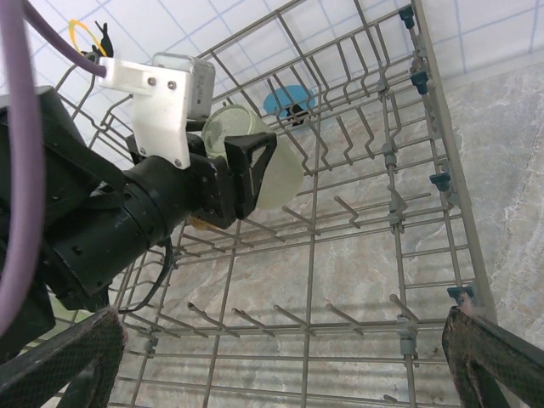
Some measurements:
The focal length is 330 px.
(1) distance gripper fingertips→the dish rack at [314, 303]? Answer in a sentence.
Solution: It measures 0.273 m.
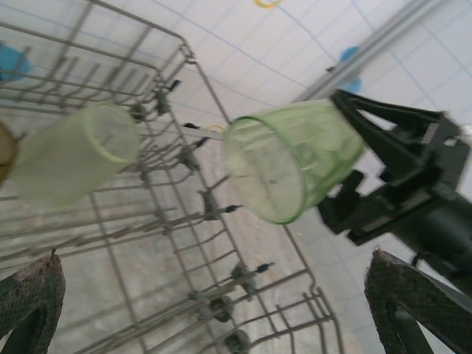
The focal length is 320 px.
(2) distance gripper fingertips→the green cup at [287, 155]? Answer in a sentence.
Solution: It measures 0.129 m.
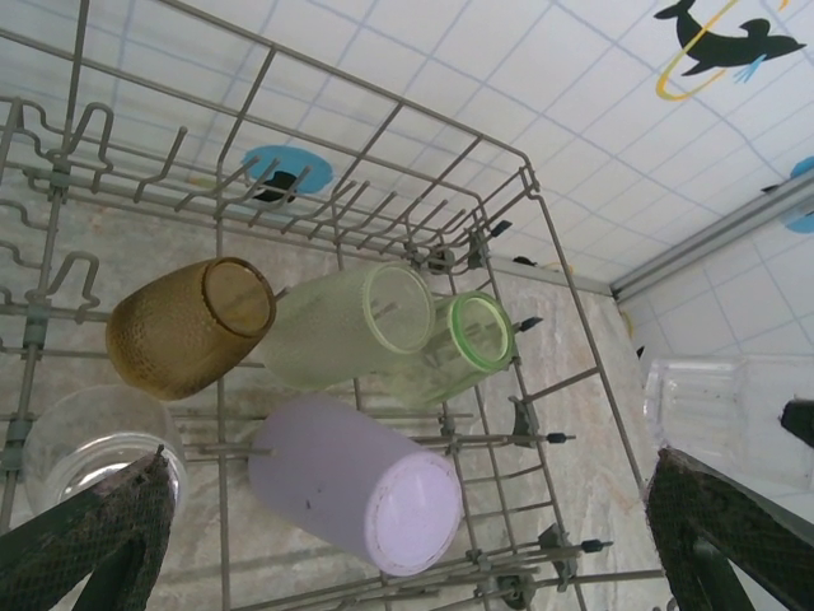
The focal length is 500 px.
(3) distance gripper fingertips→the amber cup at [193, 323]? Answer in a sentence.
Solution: It measures 0.203 m.
